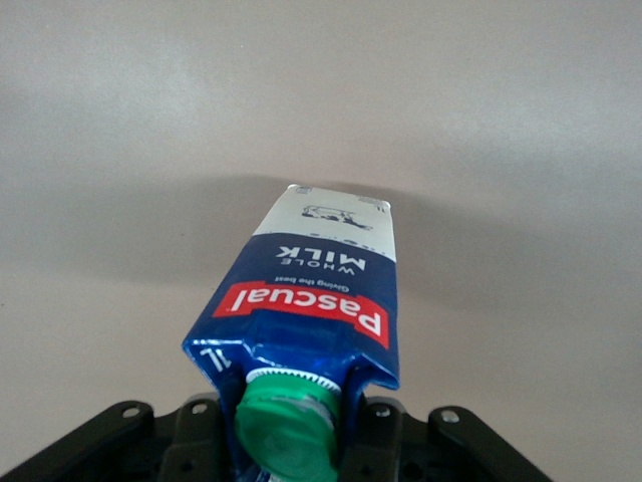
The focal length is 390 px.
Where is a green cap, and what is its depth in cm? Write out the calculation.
Position in the image: (286, 414)
Edges: (235, 426), (333, 429)
Size in the image = √((333 − 235)² + (429 − 426)²) = 98 px
True size ≈ 2.9 cm
Distance from the camera = focal length × true size ÷ size in the image = 390 × 2.9 ÷ 98 = 11.5 cm
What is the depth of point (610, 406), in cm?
42.2
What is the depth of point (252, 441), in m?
0.113
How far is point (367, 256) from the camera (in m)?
0.170
